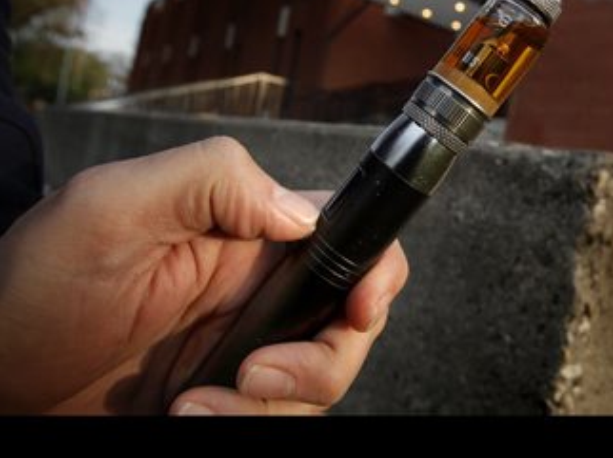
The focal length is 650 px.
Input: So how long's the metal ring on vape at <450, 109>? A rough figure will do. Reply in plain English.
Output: The longest side of the metal ring on vape at <450, 109> is approximately 2 centimetres.
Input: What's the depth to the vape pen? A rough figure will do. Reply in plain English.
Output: Along the camera's viewing axis, the vape pen is 16 centimetres out.
